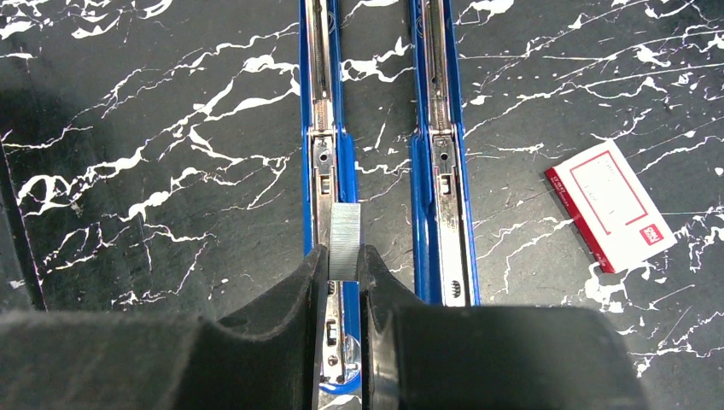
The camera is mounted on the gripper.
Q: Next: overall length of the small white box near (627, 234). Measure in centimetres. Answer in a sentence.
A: My estimate is 6.7 cm.
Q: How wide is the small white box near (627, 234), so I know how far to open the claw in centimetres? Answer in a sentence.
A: That'd be about 4.1 cm.
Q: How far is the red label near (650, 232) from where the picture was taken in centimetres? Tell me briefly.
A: Roughly 20.4 cm from the viewpoint.
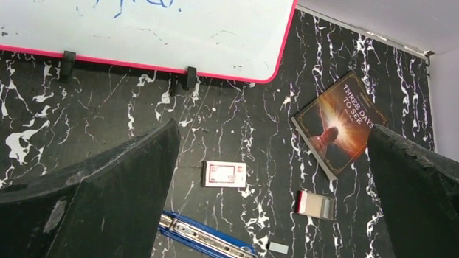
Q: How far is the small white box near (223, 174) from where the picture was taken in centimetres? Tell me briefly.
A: Roughly 50.1 cm from the viewpoint.
